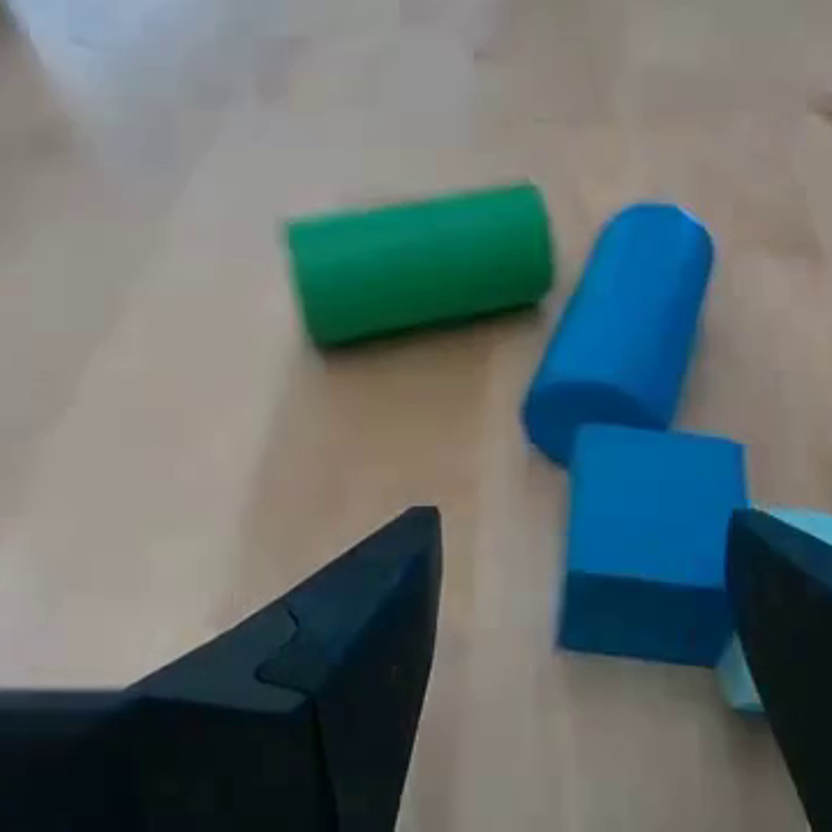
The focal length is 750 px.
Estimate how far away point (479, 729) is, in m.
0.128
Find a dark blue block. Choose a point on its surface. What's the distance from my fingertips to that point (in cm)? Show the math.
Where the fingertips would meet: at (586, 554), depth: about 11.0 cm
Dark blue block: at (657, 481), depth: about 12.6 cm
Ahead = object depth - fingertip depth = 12.6 - 11.0 = 1.6 cm
Right of the fingertips: about 1.3 cm
Down from the fingertips: about -0.9 cm
Total distance = sqrt(ahead^2 + right^2 + down^2) = sqrt(1.6^2 + 1.3^2 + (-0.9)^2) = 2.2 cm
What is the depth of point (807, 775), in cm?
8.5
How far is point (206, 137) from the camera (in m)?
0.245
